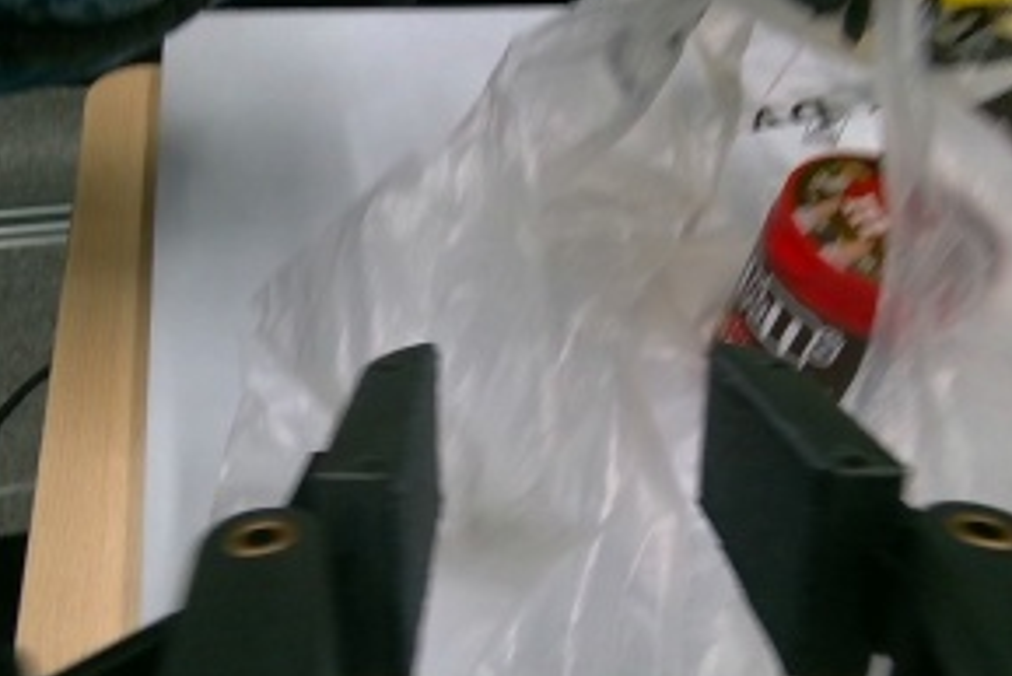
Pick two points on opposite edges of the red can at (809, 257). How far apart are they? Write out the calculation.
Physical size ≈ 3.6 cm
Opposite edges: (759, 235), (878, 287)
Size in the image = sqrt((878 - 759)^2 + (287 - 235)^2) = 130 px
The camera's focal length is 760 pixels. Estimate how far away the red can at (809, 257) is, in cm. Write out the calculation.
Depth = focal length * physical size / size in the image = 760 * 3.6 / 130 = 21.0 cm
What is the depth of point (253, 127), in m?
0.33
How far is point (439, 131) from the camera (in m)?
0.34
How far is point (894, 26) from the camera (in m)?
0.19
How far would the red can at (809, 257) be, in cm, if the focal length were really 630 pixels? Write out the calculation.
Depth = focal length * physical size / size in the image = 630 * 3.6 / 130 = 17.4 cm
